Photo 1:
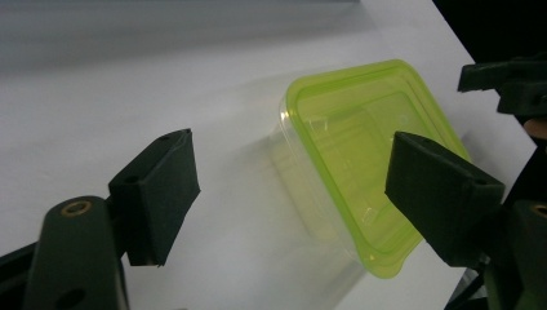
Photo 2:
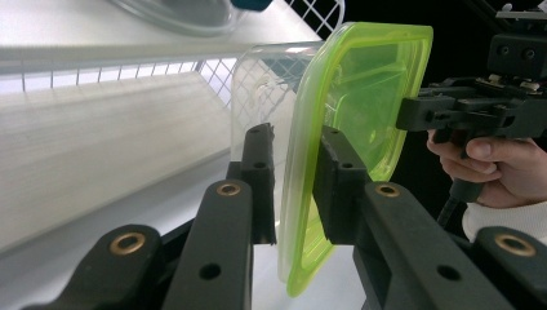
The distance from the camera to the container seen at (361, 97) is 0.179 m.
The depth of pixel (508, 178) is 0.251 m.
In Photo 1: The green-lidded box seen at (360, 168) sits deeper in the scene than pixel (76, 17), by 0.070 m.
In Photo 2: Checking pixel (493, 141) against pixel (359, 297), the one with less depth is pixel (493, 141).
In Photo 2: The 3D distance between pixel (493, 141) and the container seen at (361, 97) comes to 0.121 m.
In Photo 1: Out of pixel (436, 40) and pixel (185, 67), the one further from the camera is pixel (436, 40).
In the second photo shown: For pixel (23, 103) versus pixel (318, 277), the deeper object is pixel (318, 277).
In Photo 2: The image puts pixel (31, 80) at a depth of 0.313 m.
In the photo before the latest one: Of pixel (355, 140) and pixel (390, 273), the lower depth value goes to pixel (390, 273).
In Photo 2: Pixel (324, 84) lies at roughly 0.093 m from the camera.
